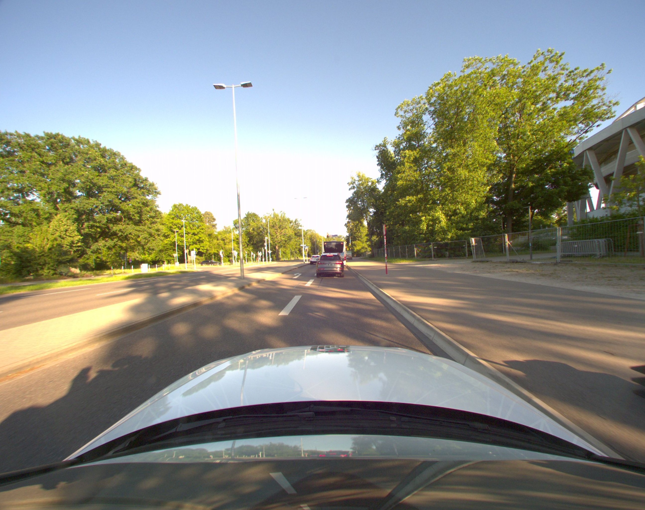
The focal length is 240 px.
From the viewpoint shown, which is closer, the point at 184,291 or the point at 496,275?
the point at 184,291

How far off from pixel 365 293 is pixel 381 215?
4663cm

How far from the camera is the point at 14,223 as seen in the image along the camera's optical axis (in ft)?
105

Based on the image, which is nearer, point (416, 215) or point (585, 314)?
point (585, 314)

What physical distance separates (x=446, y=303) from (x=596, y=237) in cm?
1851

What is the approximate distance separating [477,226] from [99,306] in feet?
105

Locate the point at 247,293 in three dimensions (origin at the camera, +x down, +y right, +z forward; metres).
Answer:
(1.62, -3.27, 9.93)

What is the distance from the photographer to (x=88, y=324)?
16.8 feet

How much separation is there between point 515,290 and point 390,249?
4048 centimetres

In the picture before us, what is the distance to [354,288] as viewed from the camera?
36.0 ft

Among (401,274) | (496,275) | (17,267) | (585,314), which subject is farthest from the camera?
(17,267)

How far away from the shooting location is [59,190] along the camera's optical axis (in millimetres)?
28856

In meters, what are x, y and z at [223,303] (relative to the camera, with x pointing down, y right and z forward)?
(1.64, -3.43, 7.97)

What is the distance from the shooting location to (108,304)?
8.01 m

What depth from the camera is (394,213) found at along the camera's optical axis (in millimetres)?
43005

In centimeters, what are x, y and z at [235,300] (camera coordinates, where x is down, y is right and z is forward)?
(161, -319, 843)

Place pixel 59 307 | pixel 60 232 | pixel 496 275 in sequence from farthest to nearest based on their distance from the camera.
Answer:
pixel 60 232 → pixel 496 275 → pixel 59 307

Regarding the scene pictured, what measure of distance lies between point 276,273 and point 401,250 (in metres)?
25.6

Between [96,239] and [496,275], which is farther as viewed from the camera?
[96,239]

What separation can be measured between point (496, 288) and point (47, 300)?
54.5ft

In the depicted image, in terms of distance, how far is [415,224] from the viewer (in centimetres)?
3393

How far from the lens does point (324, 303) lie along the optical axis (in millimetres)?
7640

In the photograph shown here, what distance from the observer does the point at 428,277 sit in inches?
466
